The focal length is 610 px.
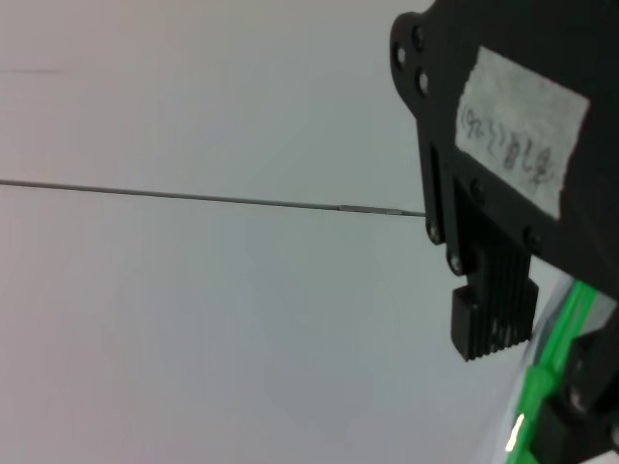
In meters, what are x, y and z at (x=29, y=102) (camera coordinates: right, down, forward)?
(-0.198, -0.092, 0.433)

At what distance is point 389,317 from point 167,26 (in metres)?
0.265

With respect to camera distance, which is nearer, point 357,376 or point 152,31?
point 357,376

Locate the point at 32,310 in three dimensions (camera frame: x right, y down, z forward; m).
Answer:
(-0.179, 0.051, 0.395)

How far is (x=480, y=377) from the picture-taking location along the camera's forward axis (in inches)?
15.60

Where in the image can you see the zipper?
[550, 367]

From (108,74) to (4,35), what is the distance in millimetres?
83

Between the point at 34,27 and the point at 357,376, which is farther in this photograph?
the point at 34,27

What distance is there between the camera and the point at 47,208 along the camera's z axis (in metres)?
0.414

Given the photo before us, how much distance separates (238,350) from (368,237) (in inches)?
4.56

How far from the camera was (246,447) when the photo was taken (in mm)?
377

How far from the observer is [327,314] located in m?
0.403

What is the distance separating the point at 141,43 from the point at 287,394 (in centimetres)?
27.1

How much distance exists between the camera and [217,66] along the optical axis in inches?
17.51

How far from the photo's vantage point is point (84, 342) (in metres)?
0.391

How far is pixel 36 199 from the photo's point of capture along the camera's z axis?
0.415 m

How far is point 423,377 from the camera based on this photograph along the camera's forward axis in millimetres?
394

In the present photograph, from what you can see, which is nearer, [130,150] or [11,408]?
[11,408]
